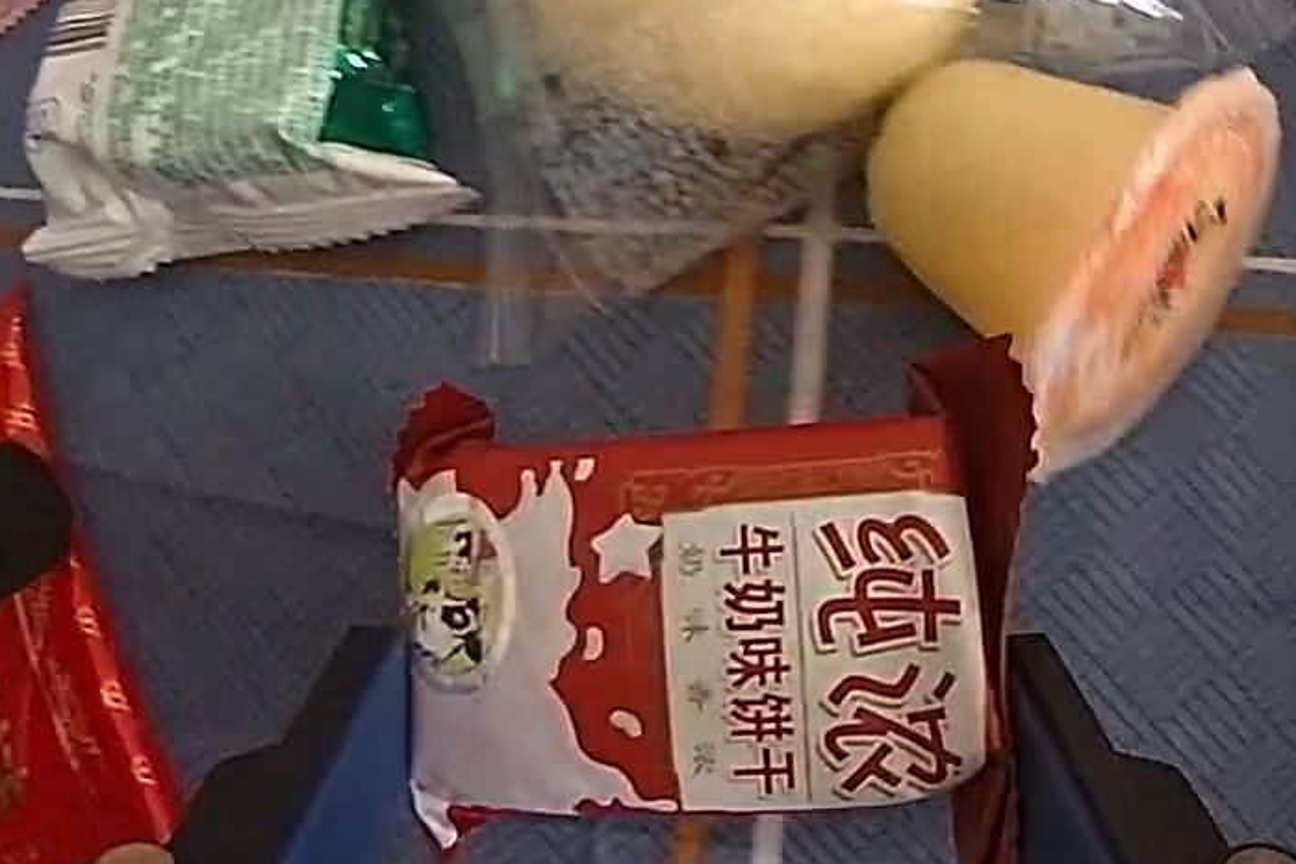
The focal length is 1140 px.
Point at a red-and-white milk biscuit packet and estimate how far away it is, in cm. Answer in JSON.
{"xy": [699, 620], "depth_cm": 10.7}
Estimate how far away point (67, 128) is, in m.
0.14
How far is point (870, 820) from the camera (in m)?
0.12
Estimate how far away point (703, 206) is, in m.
0.14
